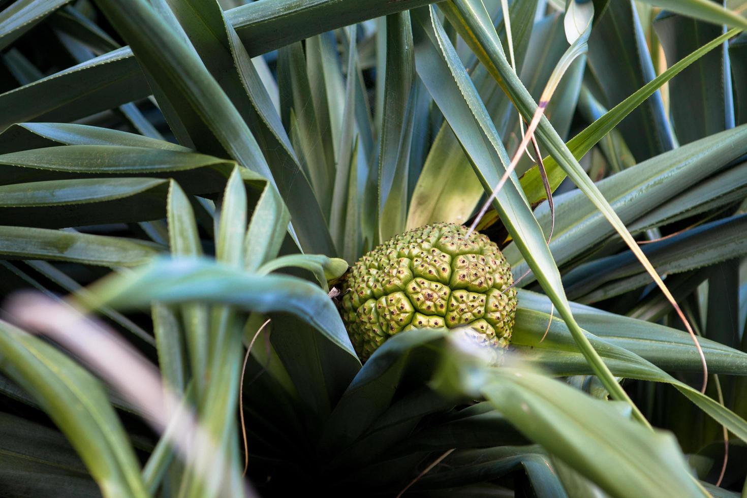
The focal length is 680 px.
Looking at the spot at [577, 230] and the green fruit, what sits nearer the lens is the green fruit.
Judging by eye, the spot at [466, 370] is 47.3 centimeters from the camera.
The spot at [561, 250] is at a depth of 94.0 centimeters.
Relative to the camera, the spot at [456, 251] sits at a depth of 77.3 centimeters.
Taking depth into account, the green fruit at [429, 287] and the spot at [577, 230] are 30.7 centimeters apart.
